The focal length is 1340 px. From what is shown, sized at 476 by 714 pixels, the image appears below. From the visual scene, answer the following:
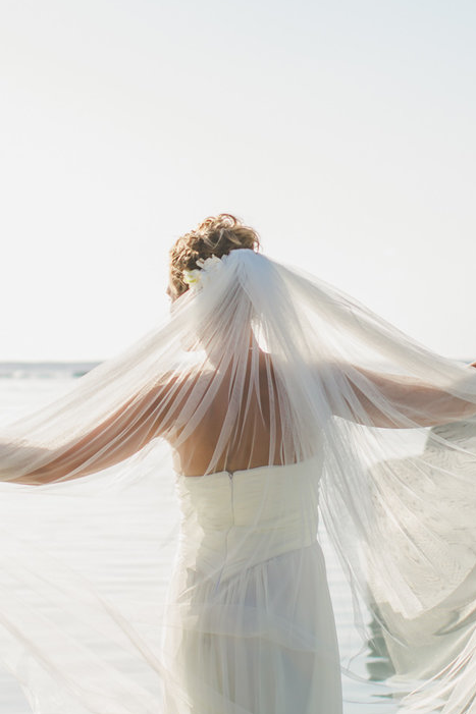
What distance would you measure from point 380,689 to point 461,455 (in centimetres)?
83

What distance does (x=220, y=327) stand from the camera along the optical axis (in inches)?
160

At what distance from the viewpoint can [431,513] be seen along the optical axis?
4.43m

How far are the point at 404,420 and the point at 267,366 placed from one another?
0.51 metres

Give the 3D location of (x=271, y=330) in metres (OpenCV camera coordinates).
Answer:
(0.10, -0.08, 4.06)

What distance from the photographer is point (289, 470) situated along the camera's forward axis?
399 centimetres

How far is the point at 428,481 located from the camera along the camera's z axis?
4459 mm

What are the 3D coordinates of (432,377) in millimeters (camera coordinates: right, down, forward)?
(623, 66, 4281)

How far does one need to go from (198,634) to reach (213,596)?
0.13 meters

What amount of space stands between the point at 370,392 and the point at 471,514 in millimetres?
654

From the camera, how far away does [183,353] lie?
4.13 meters

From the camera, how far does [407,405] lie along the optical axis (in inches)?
168

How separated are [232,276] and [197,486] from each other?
2.11 feet

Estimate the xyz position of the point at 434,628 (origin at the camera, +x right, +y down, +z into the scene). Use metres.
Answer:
(0.66, 0.91, 4.46)

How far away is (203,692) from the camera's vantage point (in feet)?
13.1

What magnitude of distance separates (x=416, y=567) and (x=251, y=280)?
3.65 ft

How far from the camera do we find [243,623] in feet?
13.0

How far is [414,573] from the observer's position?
171 inches
